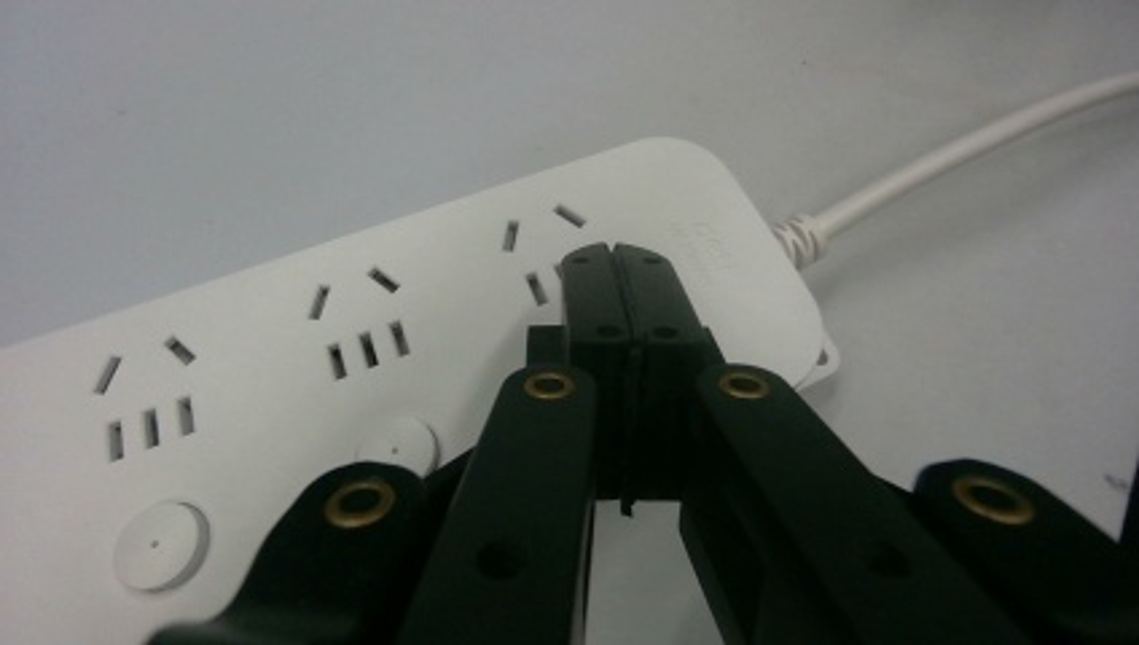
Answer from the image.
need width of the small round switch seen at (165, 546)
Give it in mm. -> 16
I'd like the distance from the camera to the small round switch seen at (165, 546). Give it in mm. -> 98
